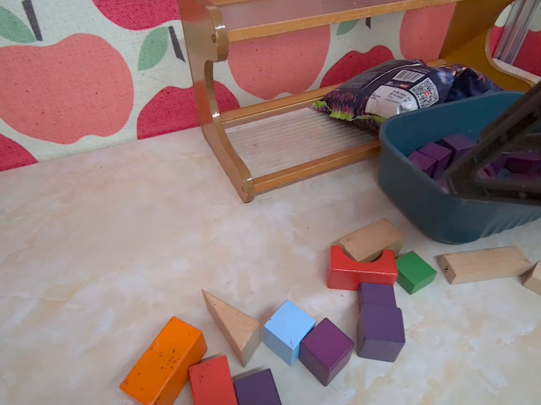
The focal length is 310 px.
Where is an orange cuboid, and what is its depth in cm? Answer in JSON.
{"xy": [155, 380], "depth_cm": 21.5}
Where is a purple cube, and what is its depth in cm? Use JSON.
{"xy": [327, 348], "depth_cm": 22.7}
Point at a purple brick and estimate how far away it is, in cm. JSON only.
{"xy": [379, 330], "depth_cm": 23.7}
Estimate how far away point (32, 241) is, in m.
0.346
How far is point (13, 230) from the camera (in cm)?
35.8
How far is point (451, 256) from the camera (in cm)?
29.7
